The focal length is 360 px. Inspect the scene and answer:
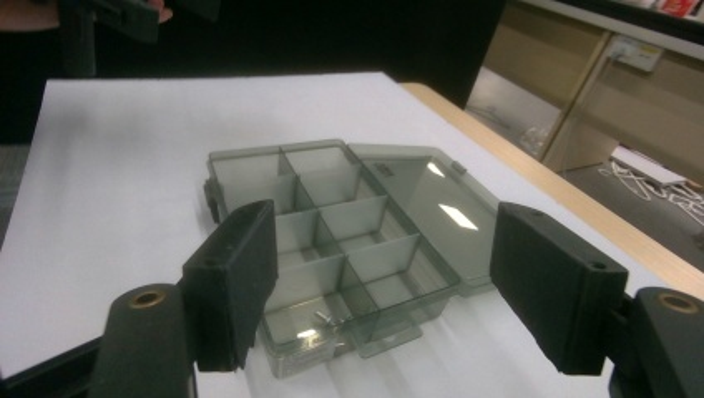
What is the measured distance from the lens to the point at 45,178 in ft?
1.031

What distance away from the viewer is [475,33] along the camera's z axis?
4.494 feet

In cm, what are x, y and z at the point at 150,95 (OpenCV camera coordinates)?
(-25.9, -13.6, 46.4)

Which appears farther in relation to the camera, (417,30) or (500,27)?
(500,27)

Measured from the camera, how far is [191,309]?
0.069 metres

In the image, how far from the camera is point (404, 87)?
0.677 m

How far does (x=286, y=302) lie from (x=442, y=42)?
1.268 meters

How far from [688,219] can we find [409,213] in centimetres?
186.5

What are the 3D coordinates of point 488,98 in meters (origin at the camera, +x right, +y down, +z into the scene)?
(0.928, -0.679, 2.404)

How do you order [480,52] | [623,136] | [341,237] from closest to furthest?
[341,237]
[623,136]
[480,52]

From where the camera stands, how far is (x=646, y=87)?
121.4 cm

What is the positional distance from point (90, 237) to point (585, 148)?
1980 millimetres

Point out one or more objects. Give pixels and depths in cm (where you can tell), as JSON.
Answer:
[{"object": "small screw", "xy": [322, 317]}, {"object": "box", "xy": [332, 241], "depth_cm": 25.2}]

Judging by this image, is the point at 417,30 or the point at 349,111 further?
the point at 417,30

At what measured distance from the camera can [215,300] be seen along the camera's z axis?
6.9 centimetres

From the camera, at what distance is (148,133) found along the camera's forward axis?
1.288 ft

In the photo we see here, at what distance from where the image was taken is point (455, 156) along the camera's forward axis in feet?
1.497

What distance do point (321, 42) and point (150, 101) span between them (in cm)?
63.4
